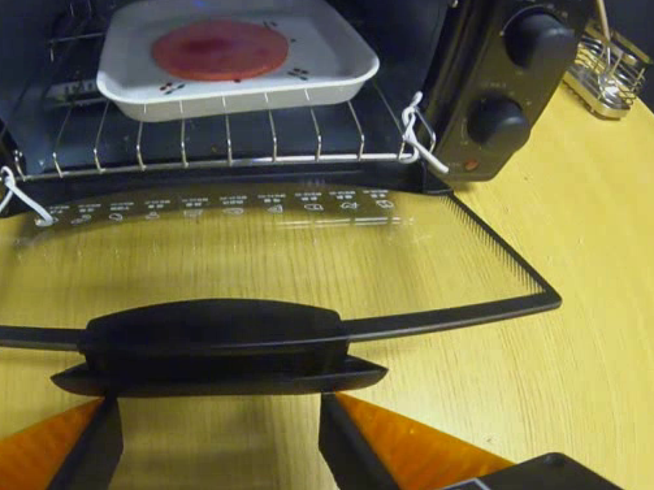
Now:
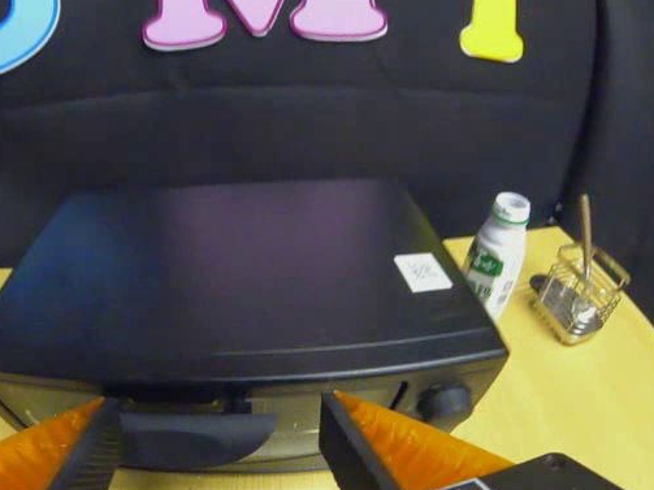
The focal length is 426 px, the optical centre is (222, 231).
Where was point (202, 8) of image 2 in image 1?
out of view
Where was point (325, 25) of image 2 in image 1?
out of view
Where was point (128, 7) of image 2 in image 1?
out of view
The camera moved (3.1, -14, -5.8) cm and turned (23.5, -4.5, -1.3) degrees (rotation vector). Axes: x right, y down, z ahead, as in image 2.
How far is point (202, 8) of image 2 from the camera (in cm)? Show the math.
In image 1: out of view, so can't triangulate
Depth by eye: about 54.7 cm
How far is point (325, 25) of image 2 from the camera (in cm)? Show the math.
In image 1: out of view, so can't triangulate
Depth by eye: about 57.5 cm
